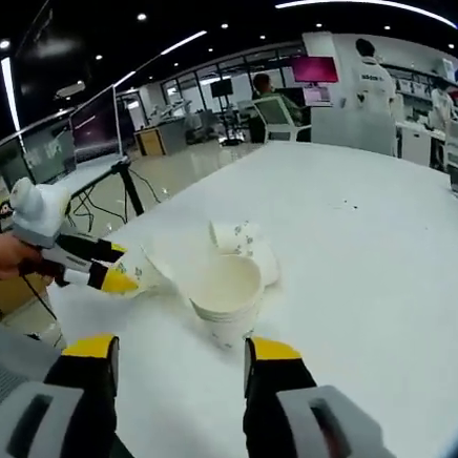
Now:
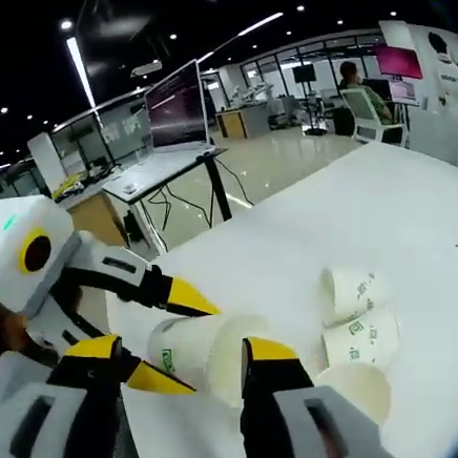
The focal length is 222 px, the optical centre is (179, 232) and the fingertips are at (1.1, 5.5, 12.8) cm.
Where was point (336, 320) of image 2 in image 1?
[221, 253]
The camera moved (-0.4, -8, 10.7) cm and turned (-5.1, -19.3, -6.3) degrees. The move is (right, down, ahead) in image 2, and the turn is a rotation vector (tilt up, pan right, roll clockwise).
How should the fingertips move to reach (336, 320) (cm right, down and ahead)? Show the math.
Match in image 1: (221, 253)
Lens distortion: too large to triangulate
Depth ≈ 18.6 cm
Right of the camera ≈ 17.5 cm
Down from the camera ≈ 9.9 cm
From the fingertips = (right, down, depth) - fingertips = (17.5, 9.9, 18.6) - (1.1, 5.5, 12.8) = (16.4, 4.4, 5.8) cm
If I closed now, would that point be between the fingertips? no
